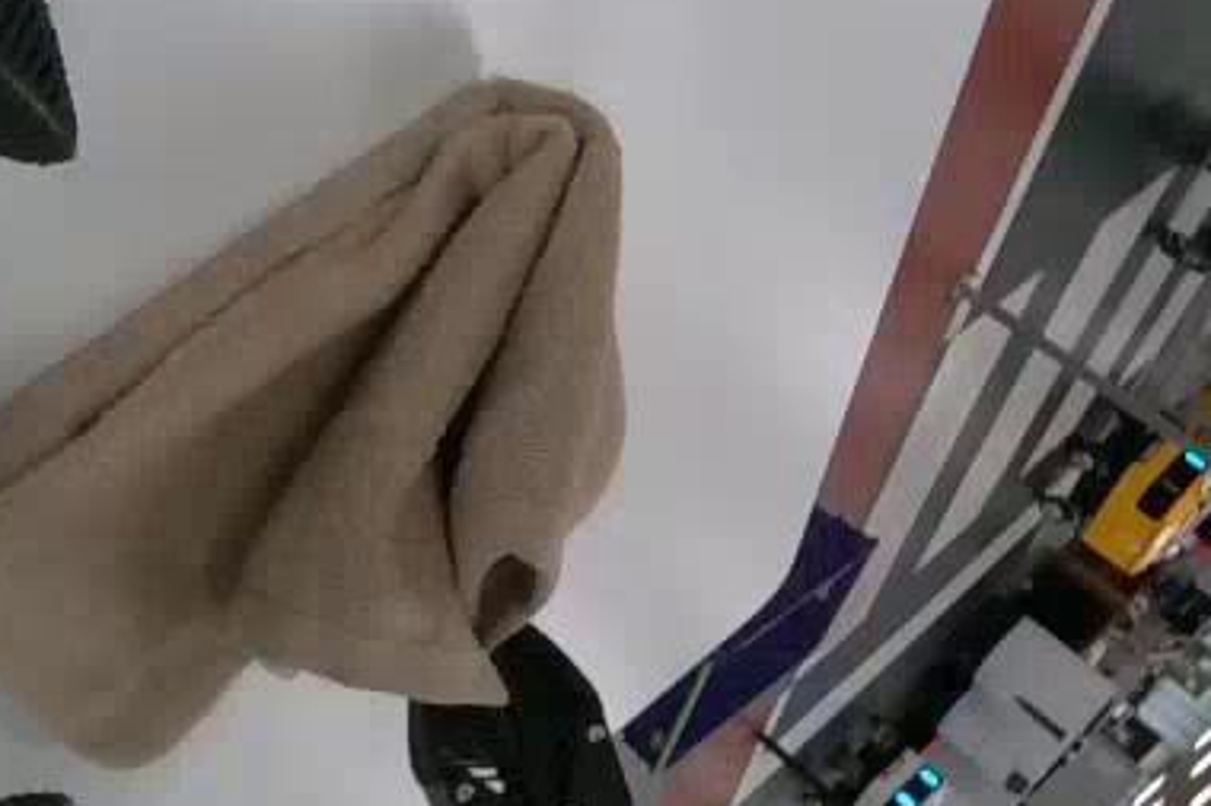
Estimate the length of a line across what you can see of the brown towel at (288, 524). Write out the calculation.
Actual span ≈ 21.7 cm
Edge pixels: (32, 702), (614, 300)
Span in the image = √((614 − 32)² + (702 − 300)²) = 707 px
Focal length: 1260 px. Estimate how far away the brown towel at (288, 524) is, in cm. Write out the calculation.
Distance from the camera = focal length × actual span ÷ span in the image = 1260 × 21.7 ÷ 707 = 38.7 cm
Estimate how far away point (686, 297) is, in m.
0.556
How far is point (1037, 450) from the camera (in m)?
6.217
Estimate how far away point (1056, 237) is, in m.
4.125
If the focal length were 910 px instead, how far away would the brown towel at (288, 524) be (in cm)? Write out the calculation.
Distance from the camera = focal length × actual span ÷ span in the image = 910 × 21.7 ÷ 707 = 27.9 cm
